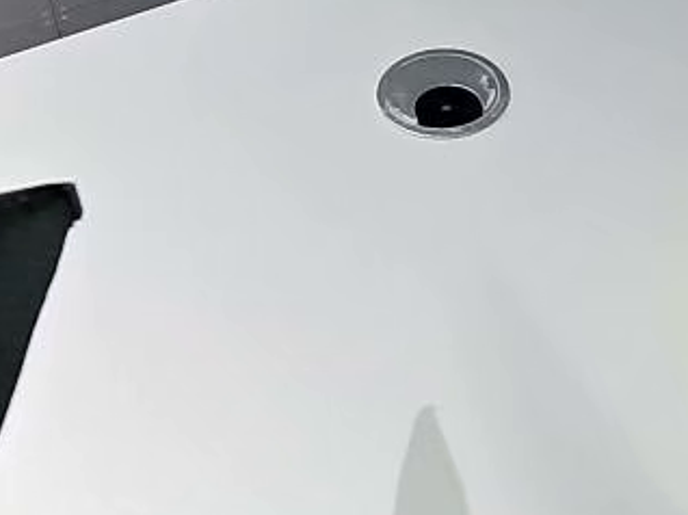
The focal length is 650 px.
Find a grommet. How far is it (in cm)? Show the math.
Pixel: (444, 96)
Edges: (377, 94), (509, 94)
Span in pixels = 509 - 377 = 132 px
Actual span: about 6.3 cm
Distance = focal length * actual span / span in pixels = 650 * 6.3 / 132 = 31.0 cm
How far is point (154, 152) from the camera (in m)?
0.296
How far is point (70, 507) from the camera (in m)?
0.195
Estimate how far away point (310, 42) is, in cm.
34.6
